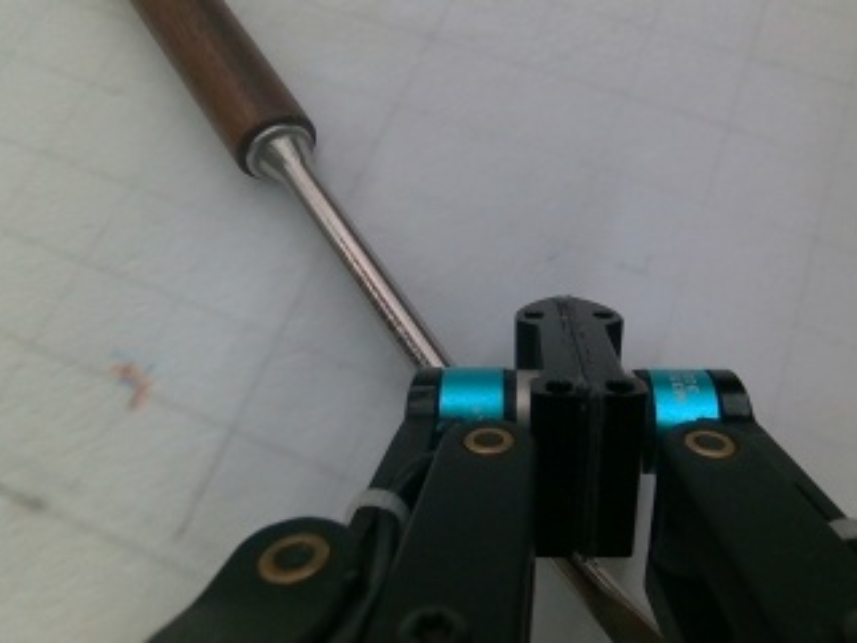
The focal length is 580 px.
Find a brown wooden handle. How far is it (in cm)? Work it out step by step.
Location: (245, 97)
Opposite edges: (191, 88), (256, 45)
Size in the image = sqrt((256 - 191)**2 + (88 - 45)**2) = 78 px
Physical size ~ 1.6 cm
Depth = focal length * physical size / size in the image = 580 * 1.6 / 78 = 11.9 cm
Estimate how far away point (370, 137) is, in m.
0.13
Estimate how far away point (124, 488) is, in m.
0.11
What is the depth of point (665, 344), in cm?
11.4
